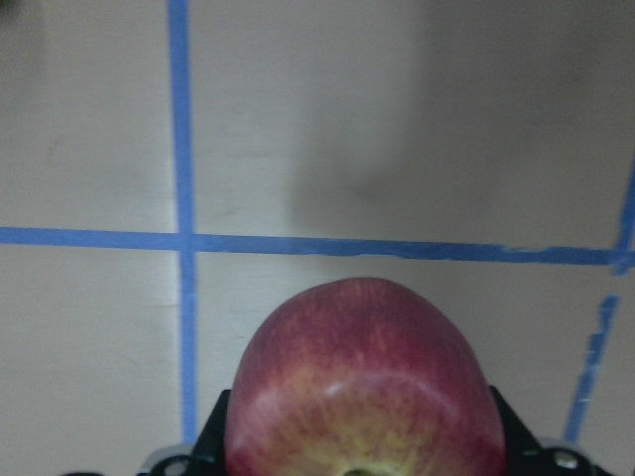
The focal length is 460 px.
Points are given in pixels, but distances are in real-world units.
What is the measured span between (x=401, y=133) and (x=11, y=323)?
0.878 feet

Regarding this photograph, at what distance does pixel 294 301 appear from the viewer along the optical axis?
0.478 feet

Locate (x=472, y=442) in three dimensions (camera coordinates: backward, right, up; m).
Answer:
(-0.118, 0.037, -0.052)

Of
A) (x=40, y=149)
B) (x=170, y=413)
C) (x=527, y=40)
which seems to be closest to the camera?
(x=527, y=40)

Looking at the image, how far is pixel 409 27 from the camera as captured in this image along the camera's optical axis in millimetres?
227

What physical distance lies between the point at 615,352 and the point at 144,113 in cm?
31.3

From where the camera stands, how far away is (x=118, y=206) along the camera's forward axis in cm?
26.4

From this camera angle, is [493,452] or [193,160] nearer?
[493,452]

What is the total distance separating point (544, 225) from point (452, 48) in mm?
111

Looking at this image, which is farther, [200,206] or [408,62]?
[200,206]

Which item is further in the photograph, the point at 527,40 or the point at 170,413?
the point at 170,413

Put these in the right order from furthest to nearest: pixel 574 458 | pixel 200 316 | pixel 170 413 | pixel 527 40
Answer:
pixel 170 413 → pixel 200 316 → pixel 527 40 → pixel 574 458

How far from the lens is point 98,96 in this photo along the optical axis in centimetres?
24.3

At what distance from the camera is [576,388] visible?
0.980 feet

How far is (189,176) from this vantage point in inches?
10.12

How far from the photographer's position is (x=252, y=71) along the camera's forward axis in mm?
236

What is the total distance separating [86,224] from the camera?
268mm

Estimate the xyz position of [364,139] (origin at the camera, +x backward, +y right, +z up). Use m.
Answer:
(-0.247, 0.021, 0.052)

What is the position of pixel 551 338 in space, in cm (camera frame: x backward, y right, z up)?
(-28.7, 14.0, -6.3)

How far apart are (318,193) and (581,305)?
0.172 m

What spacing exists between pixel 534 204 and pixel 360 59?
4.88 inches

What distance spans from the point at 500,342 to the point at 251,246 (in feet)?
0.540

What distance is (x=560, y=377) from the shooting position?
0.296 m
